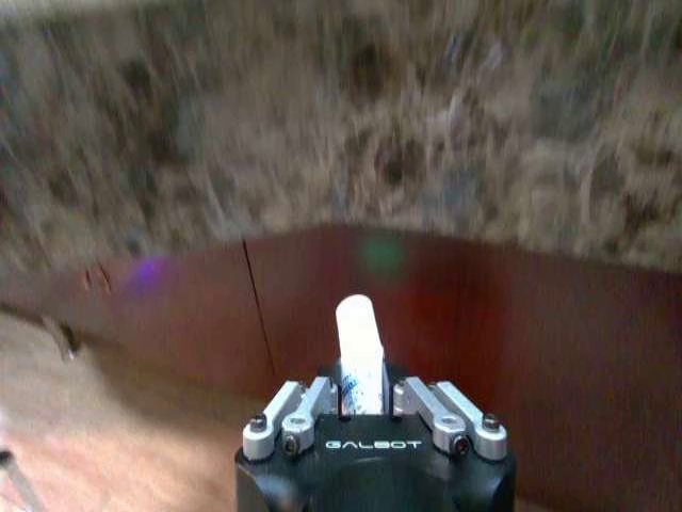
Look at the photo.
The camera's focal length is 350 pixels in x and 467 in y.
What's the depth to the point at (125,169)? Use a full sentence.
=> The distance from the camera to the point at (125,169) is 0.339 meters.
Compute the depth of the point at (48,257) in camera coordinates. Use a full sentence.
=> The point at (48,257) has a depth from the camera of 0.377 meters.
